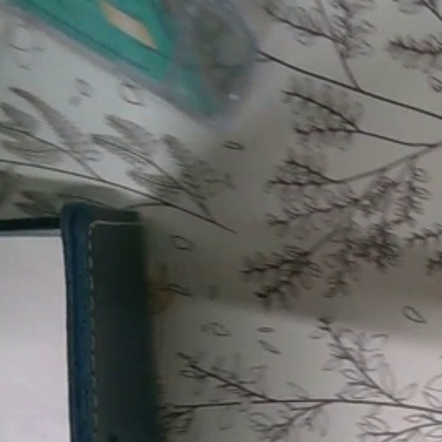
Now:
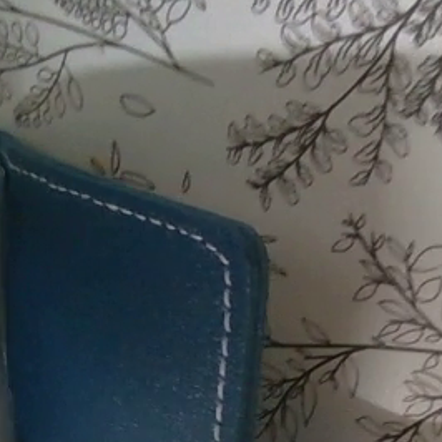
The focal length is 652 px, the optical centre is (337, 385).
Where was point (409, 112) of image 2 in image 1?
[360, 254]
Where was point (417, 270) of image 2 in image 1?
[366, 349]
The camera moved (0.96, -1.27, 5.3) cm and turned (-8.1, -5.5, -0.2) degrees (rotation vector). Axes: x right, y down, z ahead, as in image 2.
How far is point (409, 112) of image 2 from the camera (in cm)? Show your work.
In image 1: (360, 254)
Lens distortion: small
With the camera's turn undone = (360, 254) rotated by (8.1, 5.5, 0.2) degrees = (426, 153)
Disparity in y = 153 - 112 = 41 px
Pixels from centre = 153 - 385 = -232 px
Depth = (focal length * move down - pixels from centre * move ahead) / disparity = (652 * (-1.27) - (-232) * 5.3) / 41 = (-828.04 - (-1229.6)) / 41 = 401.56 / 41 = 9.8 cm
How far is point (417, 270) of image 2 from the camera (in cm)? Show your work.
In image 1: (366, 349)
Lens distortion: small
With the camera's turn undone = (366, 349) rotated by (8.1, 5.5, 0.2) degrees = (431, 255)
Disparity in y = 255 - 270 = -15 px
Pixels from centre = 255 - 385 = -130 px
Depth = (focal length * move down - pixels from centre * move ahead) / disparity = (652 * (-1.27) - (-130) * 5.3) / (-15) = (-828.04 - (-689)) / (-15) = -139.04 / (-15) = 9.3 cm
